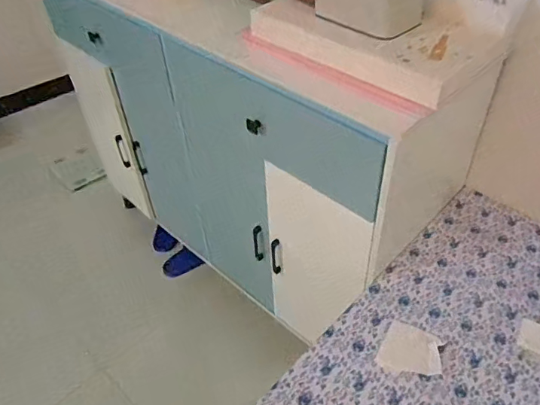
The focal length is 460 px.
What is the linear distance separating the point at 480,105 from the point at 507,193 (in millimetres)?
231

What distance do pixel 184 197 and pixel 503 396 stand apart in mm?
975

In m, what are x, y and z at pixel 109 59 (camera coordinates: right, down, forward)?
(-0.406, -0.369, 1.221)

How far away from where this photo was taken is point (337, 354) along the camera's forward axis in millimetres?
803

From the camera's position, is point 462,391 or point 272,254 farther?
point 272,254

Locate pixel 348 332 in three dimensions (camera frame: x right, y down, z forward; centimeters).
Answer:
(14.5, 23.7, 83.2)

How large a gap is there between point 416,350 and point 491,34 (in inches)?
22.54

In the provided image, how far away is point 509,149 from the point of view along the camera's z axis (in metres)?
1.005

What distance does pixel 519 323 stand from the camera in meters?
0.810

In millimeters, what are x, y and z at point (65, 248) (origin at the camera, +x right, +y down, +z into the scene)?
(-794, 178, 1896)

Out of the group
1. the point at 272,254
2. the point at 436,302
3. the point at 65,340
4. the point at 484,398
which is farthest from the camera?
the point at 65,340

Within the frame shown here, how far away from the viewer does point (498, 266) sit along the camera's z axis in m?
0.917

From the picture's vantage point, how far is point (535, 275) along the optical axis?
0.890 meters

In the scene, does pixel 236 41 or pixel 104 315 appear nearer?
pixel 236 41

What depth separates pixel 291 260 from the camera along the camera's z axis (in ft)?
3.661

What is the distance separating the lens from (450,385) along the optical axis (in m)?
0.746

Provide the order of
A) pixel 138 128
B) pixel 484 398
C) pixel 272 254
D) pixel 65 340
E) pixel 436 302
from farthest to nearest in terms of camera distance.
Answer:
pixel 65 340 > pixel 138 128 > pixel 272 254 > pixel 436 302 > pixel 484 398

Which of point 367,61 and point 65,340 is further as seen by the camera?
point 65,340

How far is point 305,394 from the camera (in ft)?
2.482

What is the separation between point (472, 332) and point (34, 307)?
1.470 meters

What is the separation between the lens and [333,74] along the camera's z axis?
2.574ft

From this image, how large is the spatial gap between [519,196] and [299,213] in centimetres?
53.7

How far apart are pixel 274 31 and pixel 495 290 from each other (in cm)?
66.8
